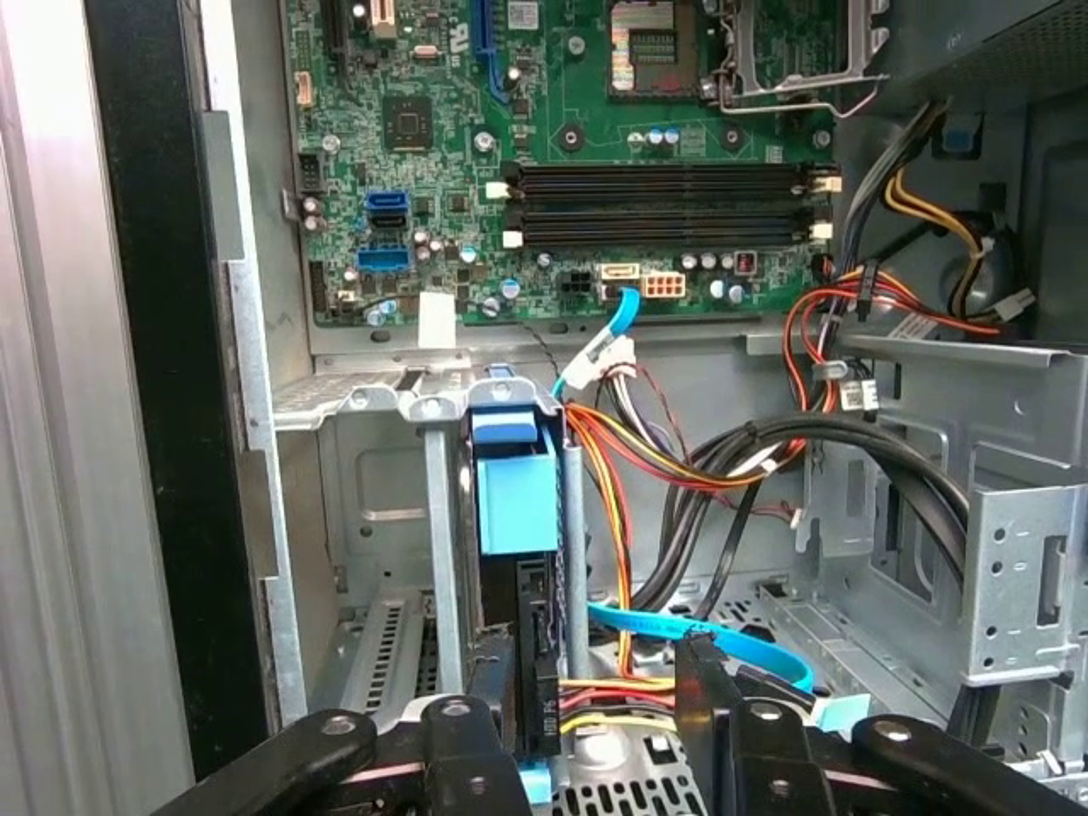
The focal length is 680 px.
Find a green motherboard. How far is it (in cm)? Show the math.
Position in the image: (420, 94)
Edges: (300, 163), (828, 163)
Size in the image = 828 − 300 = 528 px
Real size ≈ 24.4 cm
Depth = focal length × real size / size in the image = 680 × 24.4 / 528 = 31.4 cm
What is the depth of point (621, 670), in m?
0.266
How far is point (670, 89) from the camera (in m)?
0.309
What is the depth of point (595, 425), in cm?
29.1
